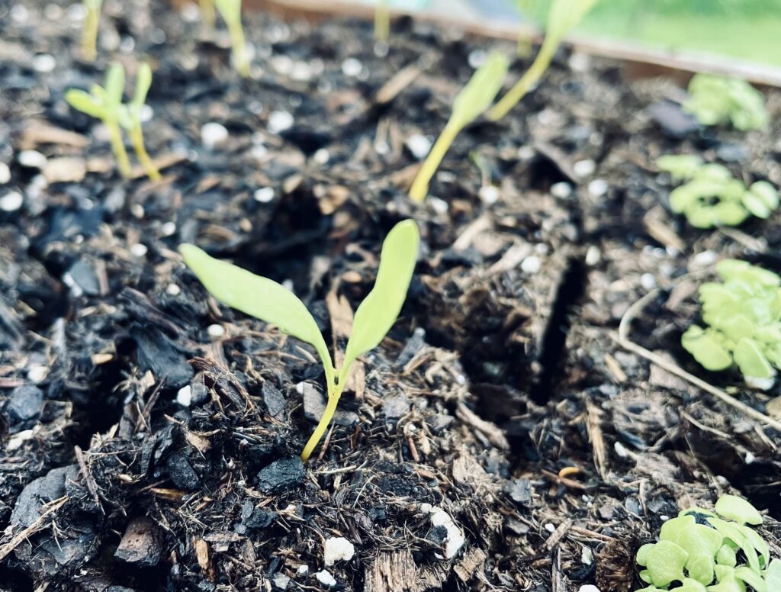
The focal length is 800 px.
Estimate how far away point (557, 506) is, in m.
0.14
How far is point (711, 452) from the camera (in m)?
0.14
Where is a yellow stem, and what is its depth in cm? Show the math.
Position in the image: (323, 419)
Edge pixels: (303, 461), (340, 382)
Size in pixels = sqrt((340 - 303)^2 + (461 - 382)^2) = 87 px
Physical size ≈ 1.4 cm
Distance from the camera = focal length * physical size / size in pixels = 800 * 1.4 / 87 = 12.9 cm
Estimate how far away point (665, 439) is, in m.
0.15
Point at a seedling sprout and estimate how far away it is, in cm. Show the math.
Position in the image: (303, 321)
Edge pixels: (204, 286), (399, 311)
Size in pixels = sqrt((399 - 204)^2 + (311 - 286)^2) = 197 px
Physical size ≈ 2.8 cm
Distance from the camera = focal length * physical size / size in pixels = 800 * 2.8 / 197 = 11.4 cm
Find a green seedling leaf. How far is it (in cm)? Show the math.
Position in the image: (384, 291)
Edge pixels: (345, 373), (414, 222)
Size in pixels = sqrt((414 - 345)^2 + (373 - 222)^2) = 166 px
Physical size ≈ 2.4 cm
Distance from the camera = focal length * physical size / size in pixels = 800 * 2.4 / 166 = 11.6 cm
